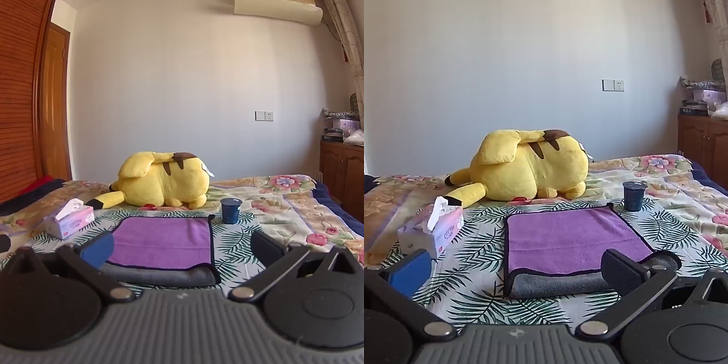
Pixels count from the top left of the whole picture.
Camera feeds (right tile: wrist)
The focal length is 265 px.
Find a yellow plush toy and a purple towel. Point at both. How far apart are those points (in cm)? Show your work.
Yellow plush toy: pixel (530, 168), depth ≈ 81.2 cm
Purple towel: pixel (569, 239), depth ≈ 52.6 cm
Difference in the image plane ≈ 18.0 cm
Depth difference = 81.2 − 52.6 = 28.6 cm
Distance = √(difference in the image plane² + depth difference²) = √(18.0² + 28.6²) = 33.8 cm
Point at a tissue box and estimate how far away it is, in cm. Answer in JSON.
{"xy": [434, 232], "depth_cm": 47.2}
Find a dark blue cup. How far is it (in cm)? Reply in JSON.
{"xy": [634, 195], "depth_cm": 63.2}
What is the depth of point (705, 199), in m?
0.725
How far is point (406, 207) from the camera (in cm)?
76.0
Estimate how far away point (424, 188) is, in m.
0.937
